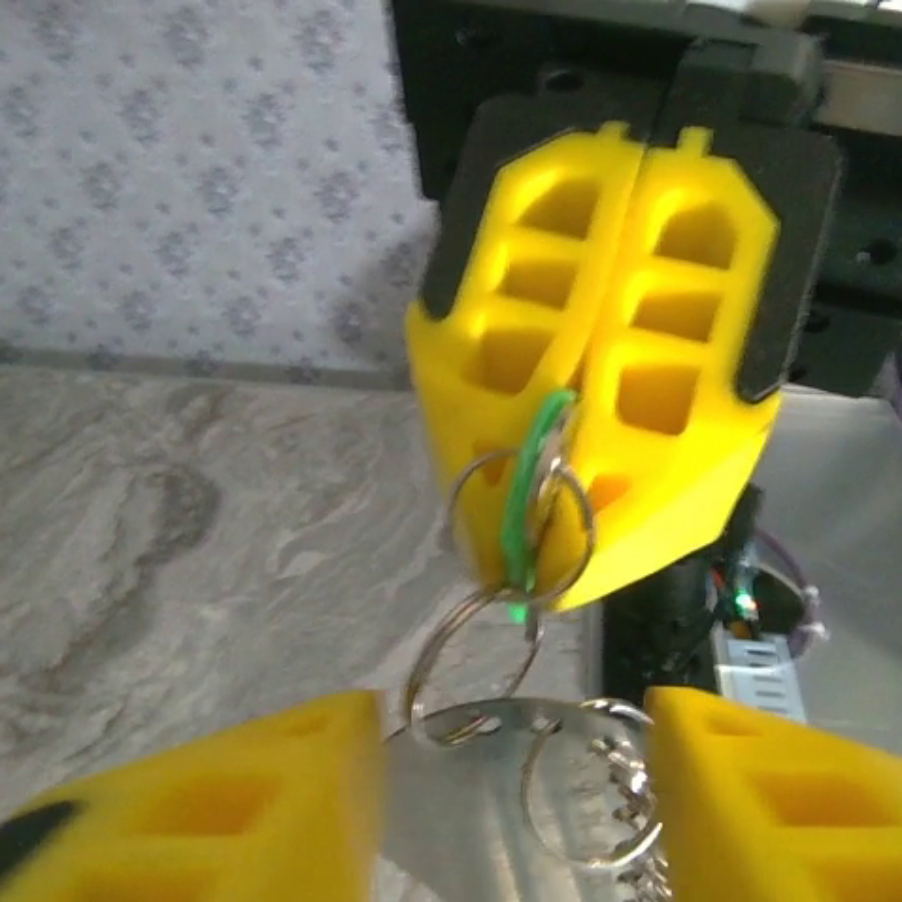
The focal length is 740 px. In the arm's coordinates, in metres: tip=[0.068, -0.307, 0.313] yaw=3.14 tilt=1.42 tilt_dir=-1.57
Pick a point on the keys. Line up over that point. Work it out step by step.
Keys: at (533, 470)
Going straight down, the gripper lands: below the picture
Error right in the picture ≈ 0.002 m
Error up in the picture ≈ 0.013 m
Picture right, in the arm's axes = (cos(yaw), sin(yaw)) = (cos(3.14), sin(3.14)) = (-1.000, 0.002)
Picture up, in the arm's axes = (-sin(yaw), cos(yaw)) = (-0.002, -1.000)
Move = error right × picture right + error up × picture up = 0.002 × (-1.000, 0.002) + 0.013 × (-0.002, -1.000) = (-0.002, -0.013) m
New position = tip + move = (0.068, -0.307) + (-0.002, -0.013) = (0.066, -0.320) m
Length of the move = √((-0.002)² + (-0.013)²) = 0.013 m
Lined up already (within 0.02 m)? 0.013 < 0.02, so yes
